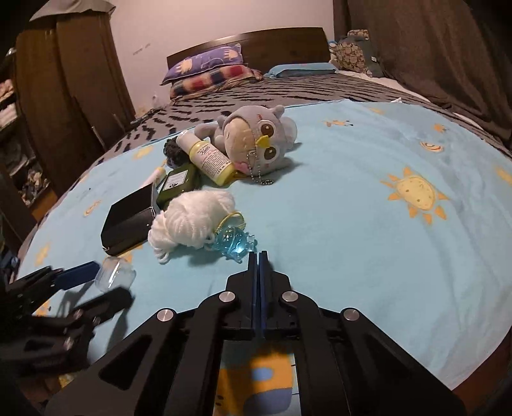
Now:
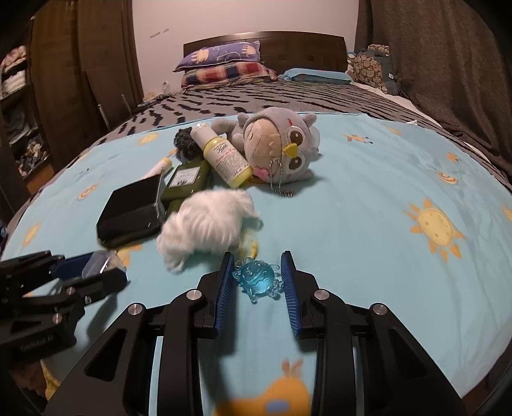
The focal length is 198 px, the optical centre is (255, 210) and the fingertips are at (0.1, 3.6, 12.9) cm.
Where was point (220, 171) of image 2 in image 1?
[206, 170]
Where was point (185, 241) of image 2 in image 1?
[167, 235]
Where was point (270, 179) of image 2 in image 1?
[250, 171]
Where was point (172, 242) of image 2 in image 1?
[158, 235]
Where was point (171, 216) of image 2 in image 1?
[158, 214]
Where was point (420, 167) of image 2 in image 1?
[403, 140]
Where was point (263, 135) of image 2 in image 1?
[237, 132]
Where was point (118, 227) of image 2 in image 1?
[120, 233]
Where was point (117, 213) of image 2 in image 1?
[118, 222]
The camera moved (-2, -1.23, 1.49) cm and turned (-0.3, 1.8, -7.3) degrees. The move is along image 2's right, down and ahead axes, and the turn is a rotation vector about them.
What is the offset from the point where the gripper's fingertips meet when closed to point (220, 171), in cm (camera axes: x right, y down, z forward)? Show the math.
In image 1: (206, 170)
Lens distortion: too large to triangulate
Estimated depth ≈ 19.2 cm
Right of the camera ≈ -3.5 cm
Down from the camera ≈ -4.0 cm
Offset = (right, down, depth) - fingertips = (-3.5, -4.0, 19.2) - (0.1, 3.6, 12.9) = (-3.6, -7.6, 6.3) cm
If I closed now, would that point be between the fingertips? no
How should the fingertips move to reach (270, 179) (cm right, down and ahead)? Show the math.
In image 1: (250, 171)
Lens distortion: small
Without the rotation = (250, 171) rotated by (0.3, -1.8, 7.3) degrees = (249, 169)
Parallax in x = 249 - 270 = -21 px
Pixels from centre = 249 - 255 = -6 px
Depth = (focal length × move right - pixels from centre × move ahead) / parallax = (198 × (-2) - (-6) × 1.49) / (-21) = (-396 - (-8.94)) / (-21) = -387.06 / (-21) = 18.4 cm
Right of the camera = (x - centre x) × depth / focal length = (270 - 255) × 18.4 / 198 = 1.4 cm
Down from the camera = (y - centre y) × depth / focal length = (179 - 210) × 18.4 / 198 = -2.9 cm
Offset = (right, down, depth) - fingertips = (1.4, -2.9, 18.4) - (0.1, 3.6, 12.9) = (1.3, -6.5, 5.5) cm
If I closed now, would that point be between the fingertips? no
